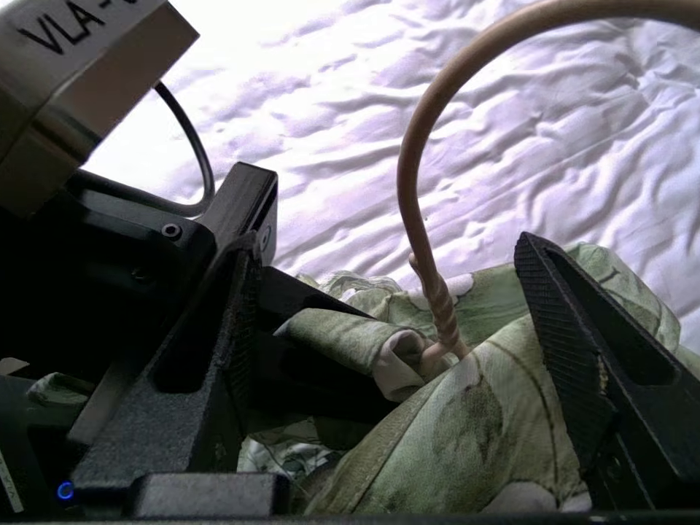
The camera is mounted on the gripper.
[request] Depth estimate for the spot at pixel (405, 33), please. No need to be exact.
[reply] Roughly 579 millimeters
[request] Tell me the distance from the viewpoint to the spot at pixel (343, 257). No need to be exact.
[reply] Roughly 519 millimeters
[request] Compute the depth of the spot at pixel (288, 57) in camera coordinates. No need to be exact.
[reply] Roughly 583 millimeters
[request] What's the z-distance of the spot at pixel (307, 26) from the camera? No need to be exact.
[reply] Roughly 591 millimeters
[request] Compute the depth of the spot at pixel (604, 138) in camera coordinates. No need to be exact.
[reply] Roughly 527 millimeters
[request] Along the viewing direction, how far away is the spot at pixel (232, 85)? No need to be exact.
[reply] Roughly 578 millimeters
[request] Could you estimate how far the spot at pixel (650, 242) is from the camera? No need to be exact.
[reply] Roughly 493 millimeters
